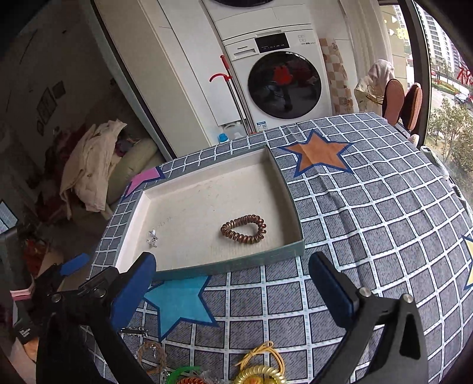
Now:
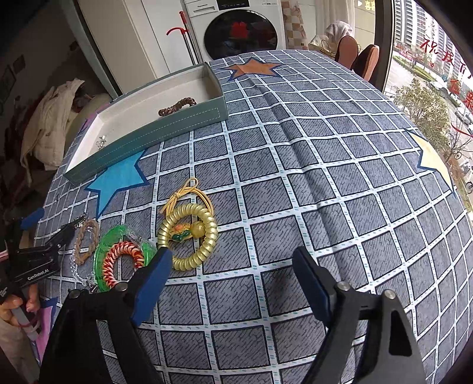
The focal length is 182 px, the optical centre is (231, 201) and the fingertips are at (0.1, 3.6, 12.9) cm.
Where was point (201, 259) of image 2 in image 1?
out of view
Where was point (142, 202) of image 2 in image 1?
[213, 344]
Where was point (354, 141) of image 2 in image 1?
[419, 280]
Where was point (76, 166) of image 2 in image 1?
[127, 272]
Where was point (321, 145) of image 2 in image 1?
[390, 297]
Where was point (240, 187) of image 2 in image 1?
[311, 349]
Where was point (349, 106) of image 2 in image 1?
[420, 222]
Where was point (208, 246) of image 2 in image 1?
out of view
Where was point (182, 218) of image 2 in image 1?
[256, 374]
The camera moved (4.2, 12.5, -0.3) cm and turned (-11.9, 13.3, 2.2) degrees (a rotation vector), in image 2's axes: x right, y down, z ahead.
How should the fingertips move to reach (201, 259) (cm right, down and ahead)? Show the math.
Match in image 1: out of view, so can't triangulate
Estimated depth ≈ 13.3 cm
Right of the camera ≈ -2.3 cm
Down from the camera ≈ 4.4 cm
Offset = (right, down, depth) − fingertips = (-2.3, 4.4, 13.3) − (0.1, 3.6, 12.9) = (-2.4, 0.8, 0.4) cm
If I closed now, would that point be between the fingertips? maybe
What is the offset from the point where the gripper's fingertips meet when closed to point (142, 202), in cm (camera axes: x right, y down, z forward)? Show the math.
Match in image 1: (213, 344)
Lens distortion: too large to triangulate
Estimated depth ≈ 18.0 cm
Right of the camera ≈ -9.6 cm
Down from the camera ≈ 0.0 cm
Offset = (right, down, depth) − fingertips = (-9.6, 0.0, 18.0) − (0.1, 3.6, 12.9) = (-9.7, -3.6, 5.1) cm
If I closed now, would that point be between the fingertips? no
